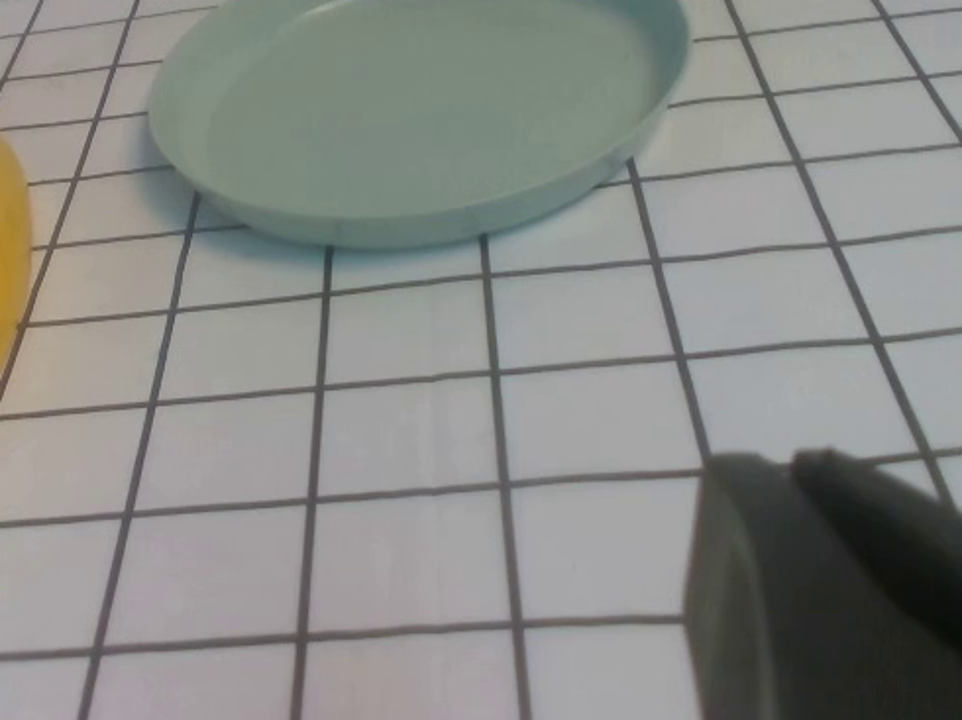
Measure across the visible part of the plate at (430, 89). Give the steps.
True size ≈ 20.6 cm
Opposite edges: (153, 132), (688, 50)
Size in pixels = √((688 − 153)² + (132 − 50)²) = 541 px
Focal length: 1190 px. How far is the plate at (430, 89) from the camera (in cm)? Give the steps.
Distance from the camera = focal length × true size ÷ size in pixels = 1190 × 20.6 ÷ 541 = 45.3 cm
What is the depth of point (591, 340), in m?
0.359
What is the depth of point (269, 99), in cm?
50.3
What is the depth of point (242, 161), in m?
0.468
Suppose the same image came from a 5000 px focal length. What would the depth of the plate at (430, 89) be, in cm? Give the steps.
Distance from the camera = focal length × true size ÷ size in pixels = 5000 × 20.6 ÷ 541 = 190.4 cm
